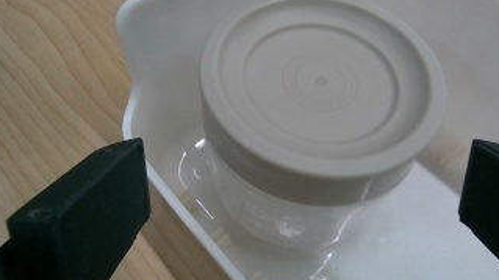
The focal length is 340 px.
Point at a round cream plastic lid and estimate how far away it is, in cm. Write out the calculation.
Position in the image: (323, 80)
Edges: (202, 86), (443, 86)
Size in pixels = 443 - 202 = 241 px
Actual size: about 7.5 cm
Distance = focal length * actual size / size in pixels = 340 * 7.5 / 241 = 10.6 cm
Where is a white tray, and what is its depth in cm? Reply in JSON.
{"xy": [413, 269], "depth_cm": 16.2}
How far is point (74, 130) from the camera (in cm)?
19.3
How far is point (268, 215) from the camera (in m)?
0.143
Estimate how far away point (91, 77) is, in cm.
21.4
